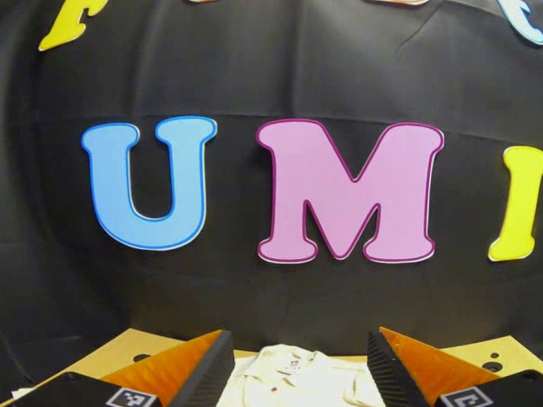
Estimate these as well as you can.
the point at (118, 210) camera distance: 606 mm
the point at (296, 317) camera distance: 626 mm
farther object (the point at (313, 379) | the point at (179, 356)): The point at (313, 379)
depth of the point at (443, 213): 529 mm
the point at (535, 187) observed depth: 488 mm
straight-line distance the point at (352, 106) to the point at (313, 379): 657 mm
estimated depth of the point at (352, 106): 517 mm
